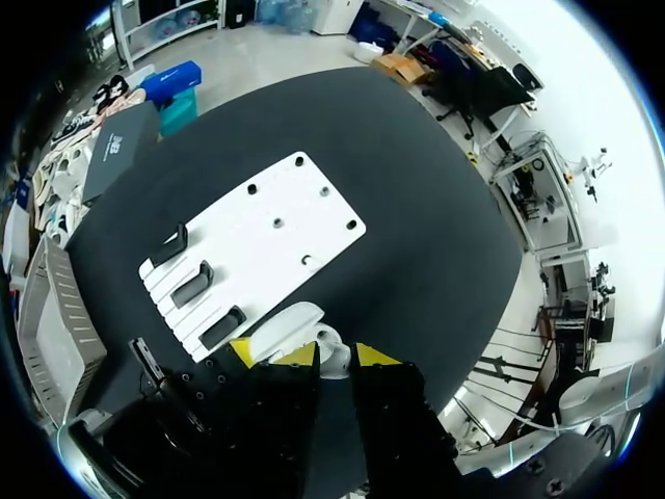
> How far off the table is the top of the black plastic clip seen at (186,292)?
4.2 cm
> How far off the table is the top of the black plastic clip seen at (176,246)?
4.4 cm
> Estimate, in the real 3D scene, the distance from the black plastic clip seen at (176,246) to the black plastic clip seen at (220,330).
11.6 cm
